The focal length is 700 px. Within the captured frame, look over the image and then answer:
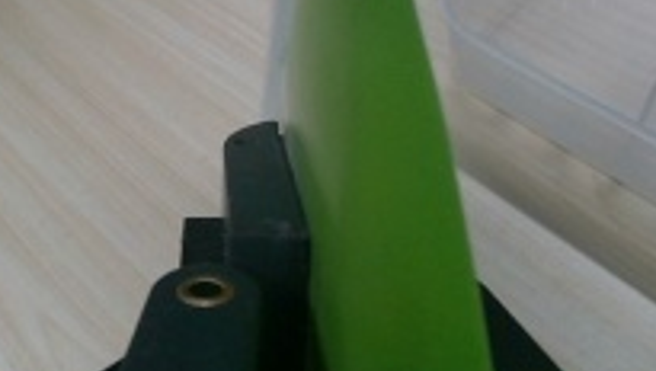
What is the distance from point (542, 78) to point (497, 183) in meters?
0.054

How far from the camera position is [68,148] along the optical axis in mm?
323

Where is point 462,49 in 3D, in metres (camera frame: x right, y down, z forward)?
(0.050, -0.053, 0.275)

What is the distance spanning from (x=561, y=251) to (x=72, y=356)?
19.6 cm

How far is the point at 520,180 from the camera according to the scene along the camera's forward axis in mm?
289

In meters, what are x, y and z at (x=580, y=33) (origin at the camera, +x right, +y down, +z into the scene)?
(0.107, -0.066, 0.314)

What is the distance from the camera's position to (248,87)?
1.062 ft

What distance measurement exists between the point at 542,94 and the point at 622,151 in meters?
0.032

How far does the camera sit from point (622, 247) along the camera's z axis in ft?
0.899

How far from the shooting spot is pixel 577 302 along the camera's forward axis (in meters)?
0.267

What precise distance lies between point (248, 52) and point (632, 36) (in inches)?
6.55

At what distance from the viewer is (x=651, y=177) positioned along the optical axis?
0.843 feet

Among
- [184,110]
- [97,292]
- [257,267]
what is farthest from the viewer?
[184,110]

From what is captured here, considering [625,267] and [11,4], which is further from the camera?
[11,4]

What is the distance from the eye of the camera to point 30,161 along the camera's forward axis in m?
0.322

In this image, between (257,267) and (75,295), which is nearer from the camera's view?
(257,267)

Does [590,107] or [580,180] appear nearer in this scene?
[590,107]

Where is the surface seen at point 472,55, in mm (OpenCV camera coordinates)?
(53, -50, 272)

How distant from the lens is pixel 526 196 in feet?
0.939

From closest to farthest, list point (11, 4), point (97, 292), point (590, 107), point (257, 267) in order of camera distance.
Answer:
point (257, 267)
point (590, 107)
point (97, 292)
point (11, 4)

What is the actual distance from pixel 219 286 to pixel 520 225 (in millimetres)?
224

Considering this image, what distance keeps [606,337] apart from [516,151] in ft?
0.251

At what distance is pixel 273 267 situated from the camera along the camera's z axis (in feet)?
0.270
